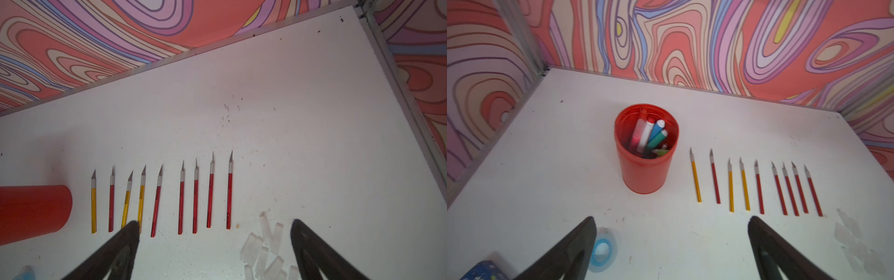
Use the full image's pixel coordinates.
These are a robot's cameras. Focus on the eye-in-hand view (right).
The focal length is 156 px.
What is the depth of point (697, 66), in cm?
55.0
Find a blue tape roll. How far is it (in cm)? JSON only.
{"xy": [601, 251], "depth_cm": 27.1}
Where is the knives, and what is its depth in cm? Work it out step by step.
Position in the image: (759, 191)
Edge pixels: (755, 161), (762, 213)
Span in pixels = √((762 − 755)² + (213 − 161)²) = 52 px
Physical span ≈ 13.0 cm
Depth = focal length × physical span / span in pixels = 156 × 13.0 / 52 = 39.0 cm
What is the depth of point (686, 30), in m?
0.468
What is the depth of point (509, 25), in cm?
41.4
